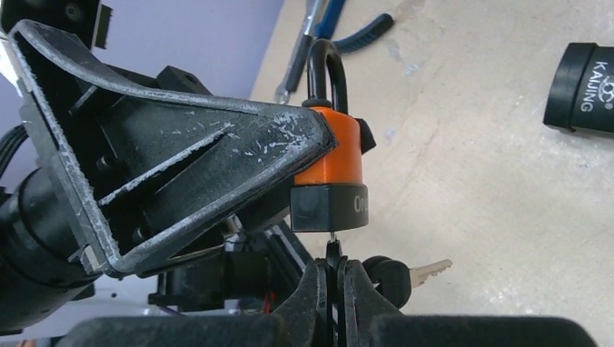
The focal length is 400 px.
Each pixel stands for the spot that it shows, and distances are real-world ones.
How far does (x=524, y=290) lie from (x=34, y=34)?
314 mm

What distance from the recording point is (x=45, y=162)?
0.527 ft

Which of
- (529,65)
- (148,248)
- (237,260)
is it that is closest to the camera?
(148,248)

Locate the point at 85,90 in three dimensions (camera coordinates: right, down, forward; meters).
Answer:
(-0.083, -0.031, 0.156)

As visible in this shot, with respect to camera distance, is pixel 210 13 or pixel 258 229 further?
pixel 210 13

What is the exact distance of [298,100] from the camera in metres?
0.557

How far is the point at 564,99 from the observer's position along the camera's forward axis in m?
0.240

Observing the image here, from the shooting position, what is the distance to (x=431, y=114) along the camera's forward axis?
0.362 m

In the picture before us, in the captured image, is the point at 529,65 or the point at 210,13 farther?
the point at 210,13

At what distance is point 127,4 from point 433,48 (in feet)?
1.431

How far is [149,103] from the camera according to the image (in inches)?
5.84

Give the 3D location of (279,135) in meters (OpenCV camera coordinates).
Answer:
(-0.009, -0.012, 0.128)

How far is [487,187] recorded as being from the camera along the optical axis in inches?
12.07

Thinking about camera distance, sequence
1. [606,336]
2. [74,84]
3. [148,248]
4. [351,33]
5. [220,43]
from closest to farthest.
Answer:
[148,248] → [74,84] → [606,336] → [351,33] → [220,43]

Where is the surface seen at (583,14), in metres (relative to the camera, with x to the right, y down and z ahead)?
(0.196, -0.113, 0.263)

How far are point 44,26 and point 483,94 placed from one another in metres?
0.295

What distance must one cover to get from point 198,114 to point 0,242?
0.398 feet

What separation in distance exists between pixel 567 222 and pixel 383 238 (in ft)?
0.572

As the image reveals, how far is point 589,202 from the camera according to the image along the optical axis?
0.245 meters

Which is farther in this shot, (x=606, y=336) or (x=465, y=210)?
(x=465, y=210)

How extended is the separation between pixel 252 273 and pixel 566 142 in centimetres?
38.6

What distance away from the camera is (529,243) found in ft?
0.897

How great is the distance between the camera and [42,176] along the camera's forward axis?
179mm
